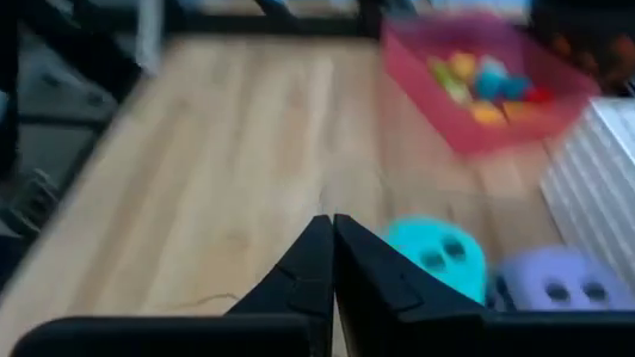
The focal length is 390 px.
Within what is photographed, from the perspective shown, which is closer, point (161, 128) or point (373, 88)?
point (161, 128)

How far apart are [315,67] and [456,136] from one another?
0.833 feet

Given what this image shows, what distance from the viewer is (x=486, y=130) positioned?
46.6 cm

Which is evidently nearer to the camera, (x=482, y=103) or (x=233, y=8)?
(x=482, y=103)

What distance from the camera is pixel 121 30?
2.313 ft

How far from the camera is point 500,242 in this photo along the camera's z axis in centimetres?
41.5

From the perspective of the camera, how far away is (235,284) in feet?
1.246

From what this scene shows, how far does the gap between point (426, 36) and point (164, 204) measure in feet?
1.506

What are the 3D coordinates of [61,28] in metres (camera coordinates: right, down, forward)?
(-0.483, -0.283, 0.705)

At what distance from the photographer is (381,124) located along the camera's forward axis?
53.5cm

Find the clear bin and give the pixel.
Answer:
[437,173]

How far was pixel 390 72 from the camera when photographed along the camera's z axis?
605 millimetres

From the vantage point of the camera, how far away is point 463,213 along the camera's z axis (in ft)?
1.441

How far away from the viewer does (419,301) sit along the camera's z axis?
0.205 feet

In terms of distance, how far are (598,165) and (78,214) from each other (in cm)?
53.4

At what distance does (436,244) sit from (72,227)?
1.248ft

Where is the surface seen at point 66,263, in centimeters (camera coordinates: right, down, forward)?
(-25.9, 8.7, 39.1)

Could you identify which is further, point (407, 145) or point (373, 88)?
point (373, 88)
